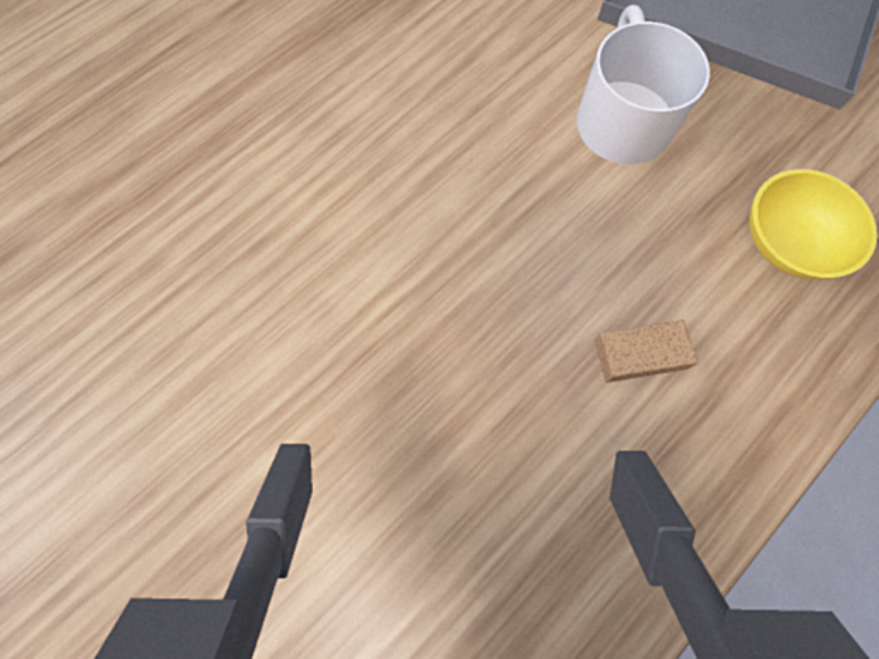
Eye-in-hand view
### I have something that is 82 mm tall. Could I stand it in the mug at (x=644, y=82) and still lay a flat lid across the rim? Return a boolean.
false

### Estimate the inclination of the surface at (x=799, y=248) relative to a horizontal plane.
0 degrees

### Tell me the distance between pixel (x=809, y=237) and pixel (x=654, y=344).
149 mm

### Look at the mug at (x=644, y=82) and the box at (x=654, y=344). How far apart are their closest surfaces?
127 mm

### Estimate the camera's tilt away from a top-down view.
19 degrees

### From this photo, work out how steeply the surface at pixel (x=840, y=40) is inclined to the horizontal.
0 degrees

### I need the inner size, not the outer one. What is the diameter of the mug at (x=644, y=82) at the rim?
71 mm

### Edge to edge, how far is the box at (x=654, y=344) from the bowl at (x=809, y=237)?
72 mm

